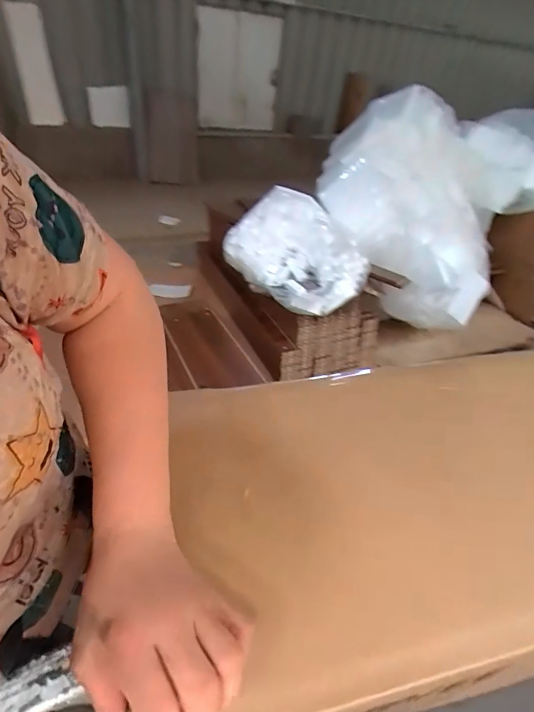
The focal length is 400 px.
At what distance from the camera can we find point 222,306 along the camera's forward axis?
2.259 metres

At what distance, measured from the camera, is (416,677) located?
0.857 ft

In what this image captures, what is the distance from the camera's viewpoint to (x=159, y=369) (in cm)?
34.3

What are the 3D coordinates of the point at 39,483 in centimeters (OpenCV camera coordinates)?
(-13.7, 7.7, 23.9)

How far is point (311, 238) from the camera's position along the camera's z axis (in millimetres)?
1543

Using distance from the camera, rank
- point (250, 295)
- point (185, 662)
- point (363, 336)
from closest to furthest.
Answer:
point (185, 662) → point (363, 336) → point (250, 295)

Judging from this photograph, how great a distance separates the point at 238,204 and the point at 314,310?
1.165 metres

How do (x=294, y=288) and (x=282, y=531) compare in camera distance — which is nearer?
(x=282, y=531)

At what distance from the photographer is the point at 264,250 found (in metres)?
1.536

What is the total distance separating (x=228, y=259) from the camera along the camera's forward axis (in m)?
1.628

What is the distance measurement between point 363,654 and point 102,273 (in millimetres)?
324

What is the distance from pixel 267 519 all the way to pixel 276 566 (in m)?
0.039

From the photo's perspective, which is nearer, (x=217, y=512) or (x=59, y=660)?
(x=217, y=512)

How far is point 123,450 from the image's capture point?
0.313 meters

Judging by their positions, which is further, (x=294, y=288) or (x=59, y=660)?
(x=294, y=288)

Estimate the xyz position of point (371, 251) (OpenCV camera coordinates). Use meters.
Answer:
(0.470, -0.470, 1.775)

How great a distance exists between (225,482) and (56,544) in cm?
14.8

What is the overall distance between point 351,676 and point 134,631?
0.480ft

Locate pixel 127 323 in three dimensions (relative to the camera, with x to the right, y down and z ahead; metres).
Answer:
(-0.114, -0.027, 0.324)

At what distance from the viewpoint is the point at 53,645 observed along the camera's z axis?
1.285 feet

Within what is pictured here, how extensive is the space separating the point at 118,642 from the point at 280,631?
0.114 metres

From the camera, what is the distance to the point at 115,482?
299mm

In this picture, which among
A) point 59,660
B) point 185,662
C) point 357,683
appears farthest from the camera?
point 59,660
